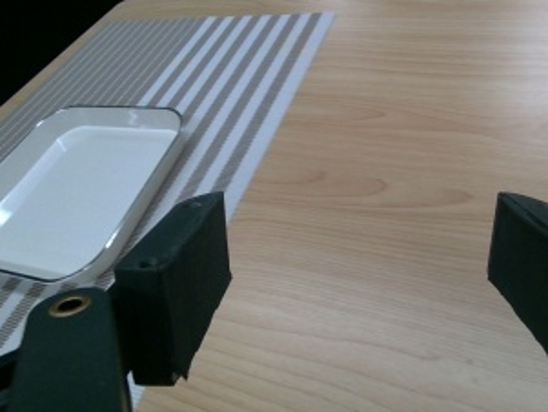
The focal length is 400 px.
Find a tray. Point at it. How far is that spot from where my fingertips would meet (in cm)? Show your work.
Where the fingertips would meet: at (358, 216), depth ≈ 11.2 cm
Tray: at (42, 225), depth ≈ 28.6 cm
Ahead = object depth - fingertip depth = 28.6 - 11.2 = 17.4 cm
Right of the fingertips ≈ -21.6 cm
Down from the fingertips ≈ 1.7 cm
Total distance = √(ahead² + right² + down²) = √(17.4² + (-21.6)² + 1.7²) = 27.8 cm
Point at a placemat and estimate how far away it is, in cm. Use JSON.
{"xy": [219, 68], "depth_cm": 36.6}
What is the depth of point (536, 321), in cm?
8.2
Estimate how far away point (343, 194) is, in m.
0.25
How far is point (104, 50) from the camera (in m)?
0.44
